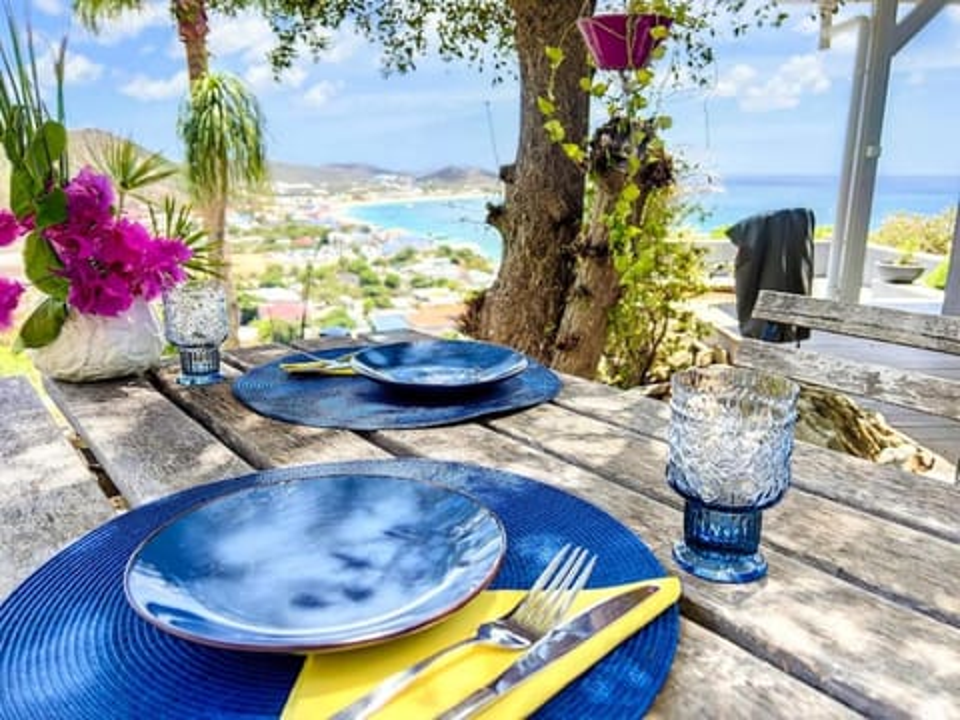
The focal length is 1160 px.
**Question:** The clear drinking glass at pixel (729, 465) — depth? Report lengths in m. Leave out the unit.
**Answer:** 0.774

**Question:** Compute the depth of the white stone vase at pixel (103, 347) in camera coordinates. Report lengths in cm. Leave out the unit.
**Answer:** 116.2

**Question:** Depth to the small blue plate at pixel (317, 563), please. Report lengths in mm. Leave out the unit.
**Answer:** 759

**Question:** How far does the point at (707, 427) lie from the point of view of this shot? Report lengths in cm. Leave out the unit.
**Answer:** 77.9

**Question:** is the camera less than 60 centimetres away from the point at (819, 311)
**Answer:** no

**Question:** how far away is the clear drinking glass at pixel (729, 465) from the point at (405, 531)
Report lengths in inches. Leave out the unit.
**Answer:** 8.8

